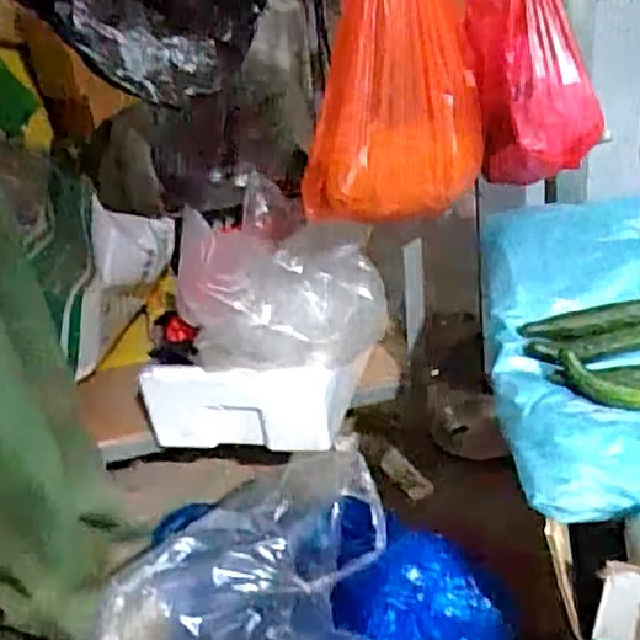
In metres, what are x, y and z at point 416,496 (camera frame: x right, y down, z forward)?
(0.163, 0.296, 1.235)

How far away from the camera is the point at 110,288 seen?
127.5 centimetres

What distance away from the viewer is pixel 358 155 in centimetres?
86.4

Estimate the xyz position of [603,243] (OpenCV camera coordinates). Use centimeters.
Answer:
(36.9, -10.0, 93.4)

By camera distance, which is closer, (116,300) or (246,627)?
(246,627)

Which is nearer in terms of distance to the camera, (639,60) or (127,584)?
(127,584)

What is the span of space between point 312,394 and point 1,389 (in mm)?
397

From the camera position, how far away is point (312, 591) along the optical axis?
2.804 feet

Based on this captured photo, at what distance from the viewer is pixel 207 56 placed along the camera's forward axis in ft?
3.081

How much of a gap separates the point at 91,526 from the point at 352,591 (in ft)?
1.631

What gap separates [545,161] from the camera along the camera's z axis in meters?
0.898

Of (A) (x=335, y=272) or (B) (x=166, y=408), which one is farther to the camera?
(B) (x=166, y=408)

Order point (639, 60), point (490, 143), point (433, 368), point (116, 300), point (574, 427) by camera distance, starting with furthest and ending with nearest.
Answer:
point (433, 368) > point (116, 300) > point (639, 60) > point (490, 143) > point (574, 427)

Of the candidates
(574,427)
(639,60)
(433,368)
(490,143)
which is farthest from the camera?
(433,368)

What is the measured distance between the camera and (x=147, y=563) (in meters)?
0.924

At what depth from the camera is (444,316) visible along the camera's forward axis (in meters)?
1.607

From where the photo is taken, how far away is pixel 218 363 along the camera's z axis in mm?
1052

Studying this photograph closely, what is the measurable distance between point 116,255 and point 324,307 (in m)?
0.475

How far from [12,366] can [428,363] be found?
2.609 ft

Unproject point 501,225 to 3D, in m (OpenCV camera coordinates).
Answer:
(0.248, -0.128, 0.990)

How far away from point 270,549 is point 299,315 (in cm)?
29.5

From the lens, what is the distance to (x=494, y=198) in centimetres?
100.3

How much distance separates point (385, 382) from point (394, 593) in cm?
41.1
